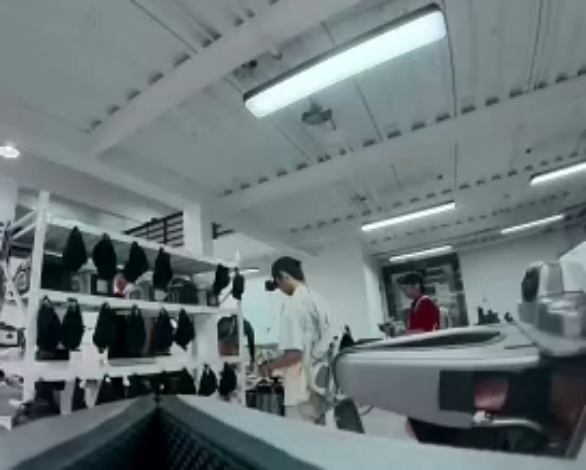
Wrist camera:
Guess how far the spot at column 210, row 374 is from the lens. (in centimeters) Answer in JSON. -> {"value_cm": 234.5}
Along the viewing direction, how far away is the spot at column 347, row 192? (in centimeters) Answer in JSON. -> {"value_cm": 448.0}
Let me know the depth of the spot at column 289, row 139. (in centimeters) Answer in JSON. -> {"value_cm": 310.1}
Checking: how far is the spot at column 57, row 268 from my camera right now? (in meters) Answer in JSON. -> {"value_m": 1.519}
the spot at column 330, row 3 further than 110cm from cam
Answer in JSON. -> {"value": true}
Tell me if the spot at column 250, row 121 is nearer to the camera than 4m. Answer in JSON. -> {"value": true}
